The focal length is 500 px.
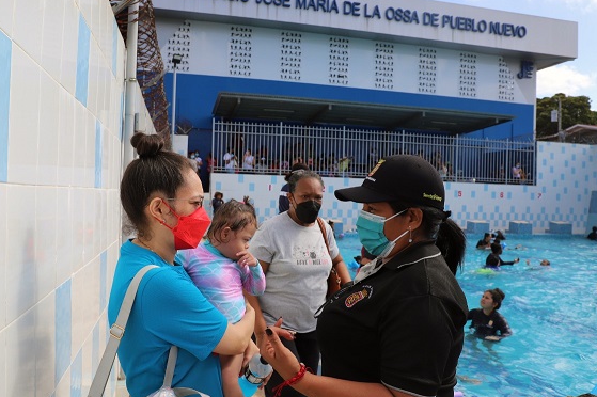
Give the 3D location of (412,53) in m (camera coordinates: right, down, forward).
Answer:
(5.67, -7.19, 25.26)

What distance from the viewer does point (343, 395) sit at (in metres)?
1.60

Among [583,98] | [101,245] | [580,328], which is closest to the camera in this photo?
[101,245]

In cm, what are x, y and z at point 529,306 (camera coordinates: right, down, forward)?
(451, 212, 1001)

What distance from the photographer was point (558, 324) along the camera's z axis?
8966 mm

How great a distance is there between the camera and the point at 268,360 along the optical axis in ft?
5.50

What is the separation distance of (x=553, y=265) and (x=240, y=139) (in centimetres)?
1075

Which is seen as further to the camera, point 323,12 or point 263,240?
point 323,12

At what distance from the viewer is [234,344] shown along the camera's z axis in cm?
161

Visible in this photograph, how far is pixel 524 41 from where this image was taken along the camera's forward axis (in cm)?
2597

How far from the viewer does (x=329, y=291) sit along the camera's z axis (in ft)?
11.5

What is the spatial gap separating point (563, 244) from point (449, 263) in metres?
18.6

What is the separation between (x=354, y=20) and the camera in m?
23.4

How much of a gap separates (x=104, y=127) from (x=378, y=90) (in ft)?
75.2

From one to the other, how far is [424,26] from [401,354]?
25177 mm

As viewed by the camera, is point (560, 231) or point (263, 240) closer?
point (263, 240)

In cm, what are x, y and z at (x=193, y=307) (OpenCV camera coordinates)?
(-31, 33, 149)

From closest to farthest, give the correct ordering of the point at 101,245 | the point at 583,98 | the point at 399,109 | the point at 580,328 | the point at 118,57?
the point at 101,245 → the point at 118,57 → the point at 580,328 → the point at 399,109 → the point at 583,98

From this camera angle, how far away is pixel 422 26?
79.9ft

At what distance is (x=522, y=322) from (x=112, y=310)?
29.3ft

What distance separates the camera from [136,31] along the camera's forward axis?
433 centimetres

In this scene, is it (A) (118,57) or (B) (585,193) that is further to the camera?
(B) (585,193)

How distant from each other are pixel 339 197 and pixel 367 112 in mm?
19909
